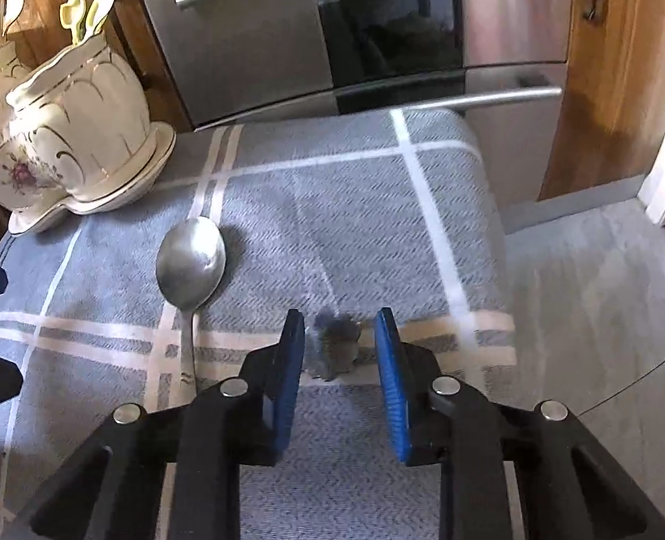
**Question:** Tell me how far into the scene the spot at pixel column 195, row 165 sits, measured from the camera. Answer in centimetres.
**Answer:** 23.0 cm

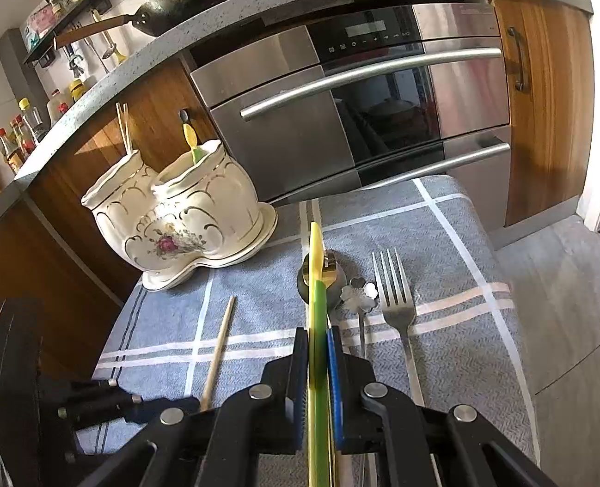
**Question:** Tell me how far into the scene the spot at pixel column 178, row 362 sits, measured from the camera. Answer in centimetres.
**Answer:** 22.8 cm

